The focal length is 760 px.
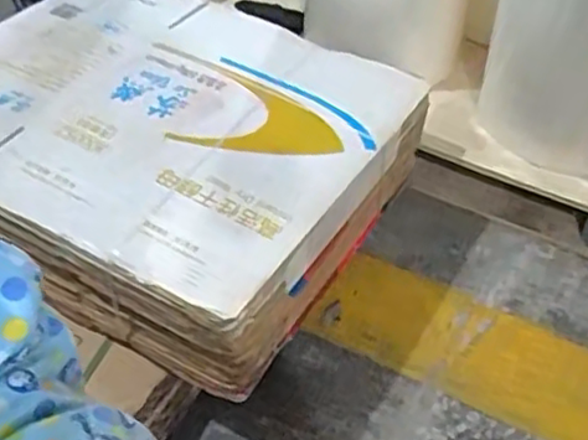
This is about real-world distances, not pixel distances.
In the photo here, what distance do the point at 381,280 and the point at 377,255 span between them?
36 millimetres

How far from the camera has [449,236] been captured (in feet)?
3.359

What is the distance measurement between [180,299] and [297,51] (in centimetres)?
39.6

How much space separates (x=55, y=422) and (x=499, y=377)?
64.9cm

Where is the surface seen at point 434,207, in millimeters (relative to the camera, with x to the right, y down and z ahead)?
(195, -17, 1049)

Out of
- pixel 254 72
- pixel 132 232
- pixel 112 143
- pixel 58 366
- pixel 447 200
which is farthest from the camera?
pixel 447 200

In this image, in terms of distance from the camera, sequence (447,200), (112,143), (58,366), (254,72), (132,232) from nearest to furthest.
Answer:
(58,366), (132,232), (112,143), (254,72), (447,200)

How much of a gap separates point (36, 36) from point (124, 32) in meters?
0.104

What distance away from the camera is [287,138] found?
842 millimetres

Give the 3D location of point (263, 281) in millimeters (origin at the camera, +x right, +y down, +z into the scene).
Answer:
(-27, 56, 693)

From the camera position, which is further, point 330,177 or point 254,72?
point 254,72

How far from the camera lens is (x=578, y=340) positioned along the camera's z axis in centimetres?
91.2

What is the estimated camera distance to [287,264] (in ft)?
2.362

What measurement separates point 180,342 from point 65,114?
11.34 inches

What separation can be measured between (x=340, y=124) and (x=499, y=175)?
9.18 inches

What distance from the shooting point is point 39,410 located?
33.7cm

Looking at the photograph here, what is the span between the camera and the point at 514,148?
0.992 m

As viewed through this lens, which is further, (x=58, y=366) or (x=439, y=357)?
(x=439, y=357)

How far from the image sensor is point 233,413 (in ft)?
2.742

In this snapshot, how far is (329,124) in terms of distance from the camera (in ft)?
2.811

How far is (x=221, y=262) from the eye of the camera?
0.713 meters

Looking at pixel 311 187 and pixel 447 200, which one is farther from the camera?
pixel 447 200

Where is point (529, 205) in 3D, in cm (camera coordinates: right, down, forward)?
(31.8, -2.0, 101.9)
